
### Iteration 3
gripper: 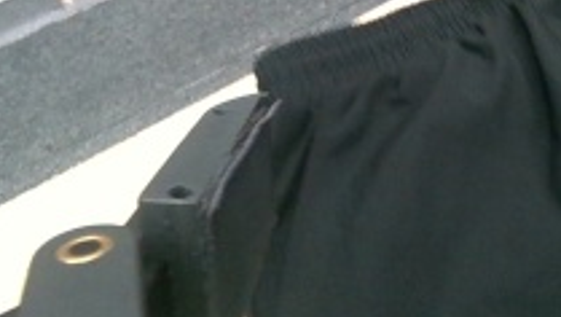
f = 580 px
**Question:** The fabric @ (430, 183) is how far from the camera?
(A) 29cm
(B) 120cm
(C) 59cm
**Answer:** (A) 29cm

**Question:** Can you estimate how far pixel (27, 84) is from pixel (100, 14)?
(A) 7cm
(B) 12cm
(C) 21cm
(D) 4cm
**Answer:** (C) 21cm


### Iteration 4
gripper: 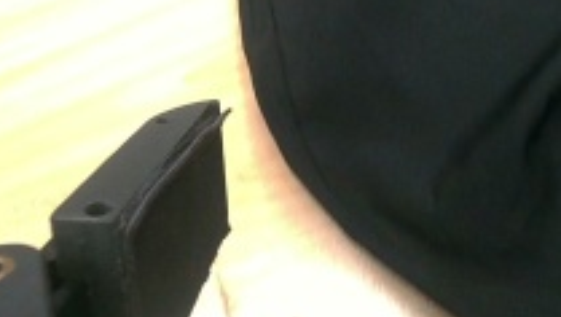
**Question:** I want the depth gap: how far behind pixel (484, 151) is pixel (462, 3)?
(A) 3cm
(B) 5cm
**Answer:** (A) 3cm

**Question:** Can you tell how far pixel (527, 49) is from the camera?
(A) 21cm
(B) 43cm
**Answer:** (A) 21cm

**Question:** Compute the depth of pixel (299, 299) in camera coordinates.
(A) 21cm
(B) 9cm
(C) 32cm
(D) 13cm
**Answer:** (A) 21cm


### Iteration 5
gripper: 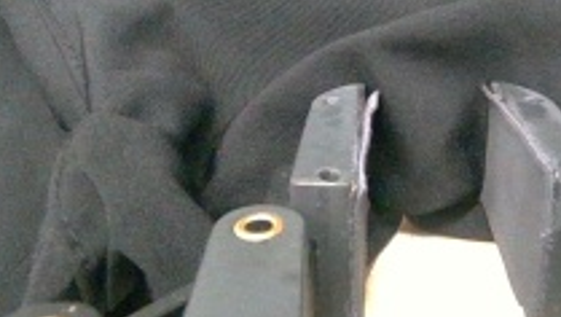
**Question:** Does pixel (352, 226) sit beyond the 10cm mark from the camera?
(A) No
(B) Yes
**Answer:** (A) No

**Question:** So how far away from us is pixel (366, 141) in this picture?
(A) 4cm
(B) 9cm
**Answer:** (B) 9cm

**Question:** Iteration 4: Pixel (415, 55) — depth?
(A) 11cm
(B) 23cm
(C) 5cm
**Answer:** (B) 23cm

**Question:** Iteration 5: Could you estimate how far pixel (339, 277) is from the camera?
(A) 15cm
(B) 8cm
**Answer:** (B) 8cm


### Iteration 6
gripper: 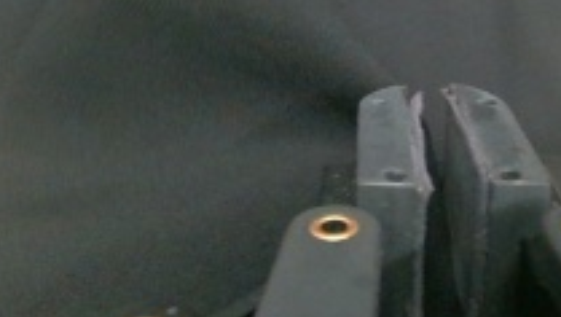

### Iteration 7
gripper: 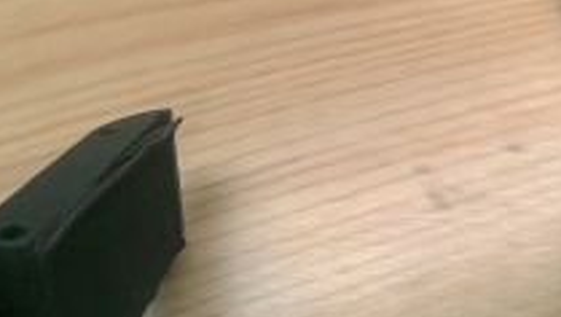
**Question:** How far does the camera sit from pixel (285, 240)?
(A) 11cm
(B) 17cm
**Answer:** (A) 11cm

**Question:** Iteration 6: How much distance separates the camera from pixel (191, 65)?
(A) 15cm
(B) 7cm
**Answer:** (A) 15cm

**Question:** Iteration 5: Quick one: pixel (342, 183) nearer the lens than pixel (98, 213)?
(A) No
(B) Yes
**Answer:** (B) Yes

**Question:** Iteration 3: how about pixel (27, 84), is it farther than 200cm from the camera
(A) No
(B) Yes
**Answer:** (A) No

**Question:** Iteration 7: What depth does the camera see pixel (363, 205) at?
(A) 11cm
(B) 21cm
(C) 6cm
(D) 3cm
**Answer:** (A) 11cm

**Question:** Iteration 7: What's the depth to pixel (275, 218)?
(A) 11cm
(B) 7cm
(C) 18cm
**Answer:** (A) 11cm

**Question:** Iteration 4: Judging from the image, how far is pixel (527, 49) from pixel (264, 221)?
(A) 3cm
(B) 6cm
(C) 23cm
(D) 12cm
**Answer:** (D) 12cm

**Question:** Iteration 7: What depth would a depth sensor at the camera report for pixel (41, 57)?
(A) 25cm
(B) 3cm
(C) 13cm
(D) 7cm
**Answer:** (C) 13cm

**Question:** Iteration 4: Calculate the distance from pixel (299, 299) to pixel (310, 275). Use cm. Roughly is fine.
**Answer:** 1cm

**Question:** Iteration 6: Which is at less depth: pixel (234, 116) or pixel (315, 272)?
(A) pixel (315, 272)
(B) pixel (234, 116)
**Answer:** (A) pixel (315, 272)

